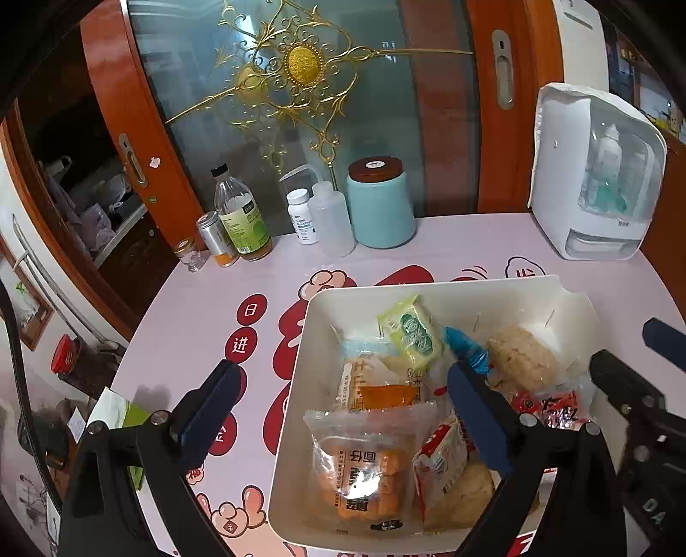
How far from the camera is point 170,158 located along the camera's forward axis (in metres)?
0.411

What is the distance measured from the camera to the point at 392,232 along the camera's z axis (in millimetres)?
417

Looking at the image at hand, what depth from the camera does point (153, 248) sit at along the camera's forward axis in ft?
3.912

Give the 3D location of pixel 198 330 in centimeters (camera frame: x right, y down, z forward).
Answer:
(-24.3, 6.7, 40.1)

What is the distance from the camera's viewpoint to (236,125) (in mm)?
402

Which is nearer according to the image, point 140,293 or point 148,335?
point 148,335

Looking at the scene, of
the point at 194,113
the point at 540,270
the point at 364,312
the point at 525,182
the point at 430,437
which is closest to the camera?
the point at 430,437

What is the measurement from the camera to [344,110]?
38.2cm

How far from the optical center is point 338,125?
404mm

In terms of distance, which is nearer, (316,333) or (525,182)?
(316,333)

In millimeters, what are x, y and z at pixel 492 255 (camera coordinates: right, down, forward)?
(249, -58, 382)

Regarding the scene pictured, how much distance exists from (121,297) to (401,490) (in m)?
1.349

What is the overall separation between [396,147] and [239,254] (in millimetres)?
380

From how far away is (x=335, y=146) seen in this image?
432 mm

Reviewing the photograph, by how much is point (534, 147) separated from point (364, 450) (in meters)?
0.542

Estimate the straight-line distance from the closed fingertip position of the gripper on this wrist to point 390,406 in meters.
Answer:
0.105

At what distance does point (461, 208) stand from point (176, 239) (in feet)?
2.303

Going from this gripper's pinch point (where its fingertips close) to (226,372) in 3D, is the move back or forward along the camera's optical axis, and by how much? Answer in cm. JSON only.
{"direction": "back", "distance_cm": 3.7}

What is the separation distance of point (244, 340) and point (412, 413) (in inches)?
10.66

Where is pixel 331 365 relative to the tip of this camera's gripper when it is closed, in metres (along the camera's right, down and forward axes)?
(-0.011, 0.050, 0.160)

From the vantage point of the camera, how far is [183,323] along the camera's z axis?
1.379ft

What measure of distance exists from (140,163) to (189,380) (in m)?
0.505

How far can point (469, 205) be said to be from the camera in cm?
49.7

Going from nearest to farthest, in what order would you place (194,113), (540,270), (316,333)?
(316,333) → (540,270) → (194,113)

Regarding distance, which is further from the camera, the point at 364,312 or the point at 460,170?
the point at 460,170

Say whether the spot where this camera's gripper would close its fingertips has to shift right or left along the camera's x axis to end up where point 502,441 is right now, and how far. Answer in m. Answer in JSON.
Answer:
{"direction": "right", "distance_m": 0.049}

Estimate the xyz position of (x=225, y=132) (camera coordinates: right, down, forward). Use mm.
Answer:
(-225, -308, 410)
